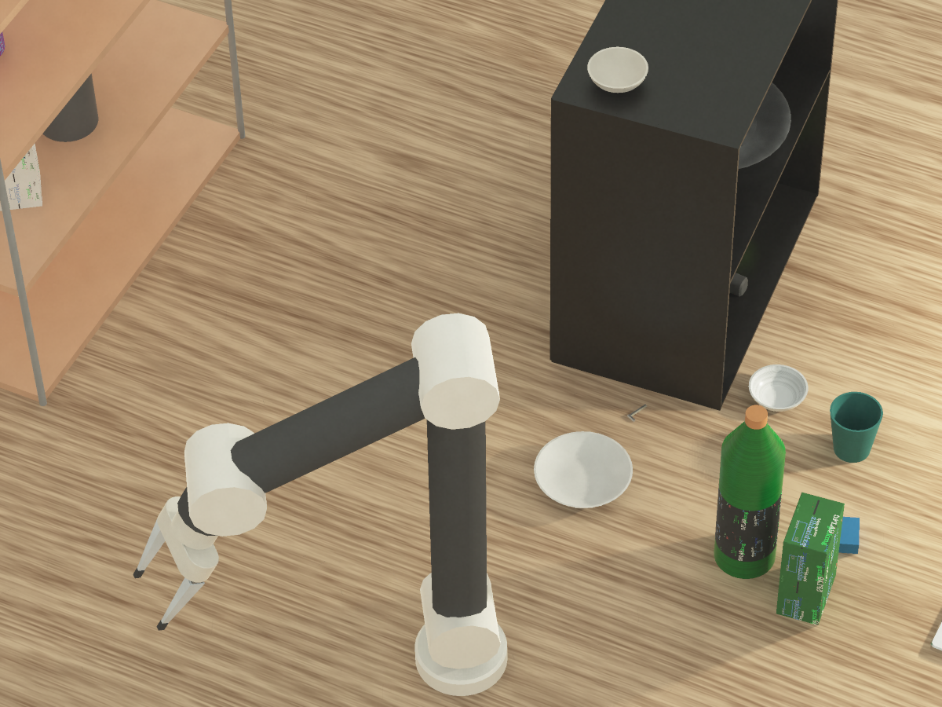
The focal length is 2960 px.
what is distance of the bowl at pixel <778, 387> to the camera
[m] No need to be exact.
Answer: Around 4.4 meters.
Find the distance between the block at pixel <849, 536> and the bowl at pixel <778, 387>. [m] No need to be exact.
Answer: Around 0.3 meters.
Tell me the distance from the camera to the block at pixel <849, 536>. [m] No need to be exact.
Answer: Around 4.2 meters.
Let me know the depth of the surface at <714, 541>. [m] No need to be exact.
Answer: Around 4.2 meters.
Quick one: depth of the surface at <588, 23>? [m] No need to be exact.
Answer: Around 5.0 meters.
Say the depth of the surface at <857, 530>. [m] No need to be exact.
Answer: Around 4.2 meters.
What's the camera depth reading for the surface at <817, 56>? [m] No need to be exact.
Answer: Around 4.5 meters.
